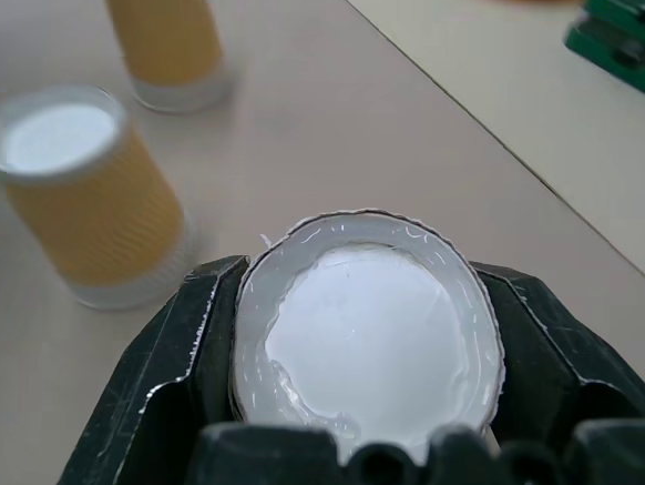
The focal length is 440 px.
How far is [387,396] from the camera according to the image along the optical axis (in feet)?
0.237

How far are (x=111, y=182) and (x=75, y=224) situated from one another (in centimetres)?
2.2

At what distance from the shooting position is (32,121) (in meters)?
0.173

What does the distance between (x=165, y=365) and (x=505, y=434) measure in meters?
0.055

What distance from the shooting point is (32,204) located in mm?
162

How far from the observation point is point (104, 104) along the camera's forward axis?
0.178m

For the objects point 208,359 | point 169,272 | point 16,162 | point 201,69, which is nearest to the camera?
point 208,359

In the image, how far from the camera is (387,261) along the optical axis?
8.5 cm

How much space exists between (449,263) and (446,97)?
26.4 cm

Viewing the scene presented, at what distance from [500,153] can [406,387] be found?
243 mm

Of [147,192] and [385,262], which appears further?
[147,192]

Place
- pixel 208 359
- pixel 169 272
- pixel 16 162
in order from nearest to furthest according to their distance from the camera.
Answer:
pixel 208 359
pixel 16 162
pixel 169 272

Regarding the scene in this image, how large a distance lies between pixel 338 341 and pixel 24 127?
165 mm

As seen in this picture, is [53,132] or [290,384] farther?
[53,132]

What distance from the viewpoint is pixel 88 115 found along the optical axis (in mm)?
175

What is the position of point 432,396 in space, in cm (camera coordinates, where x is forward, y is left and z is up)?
(7.1, -1.8, -2.5)

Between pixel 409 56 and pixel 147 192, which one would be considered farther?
pixel 409 56

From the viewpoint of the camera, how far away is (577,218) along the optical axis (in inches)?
9.78

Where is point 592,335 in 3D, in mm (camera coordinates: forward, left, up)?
(65, -41, -14)

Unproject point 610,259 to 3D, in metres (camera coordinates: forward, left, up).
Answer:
(0.232, -0.154, -0.009)

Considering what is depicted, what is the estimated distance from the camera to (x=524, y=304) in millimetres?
73

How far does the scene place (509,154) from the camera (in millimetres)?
279

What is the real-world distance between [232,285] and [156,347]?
0.079 feet
